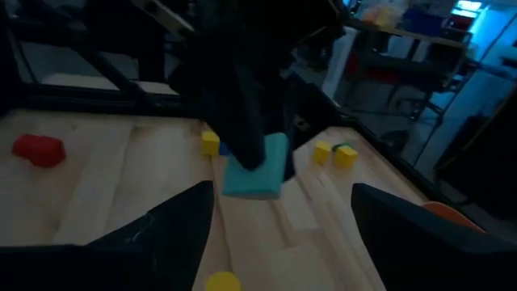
Robot, how far forward along the tool axis is the light blue block near column 255, row 184 from your fingertips? Reply in plain English.
Roughly 0.7 inches ahead of the tips.
Is the gripper pointing at the light blue block near column 255, row 184 tightly enough, meaning within 1.2 inches?
Yes.
If the end effector travels 19 inches straight along where it's pointed, does it stop short of the red block near column 38, row 148?
No.
Which direction, left or right, aligns the end effector with the red block near column 38, row 148? Reply in plain English.
I'm going with left.
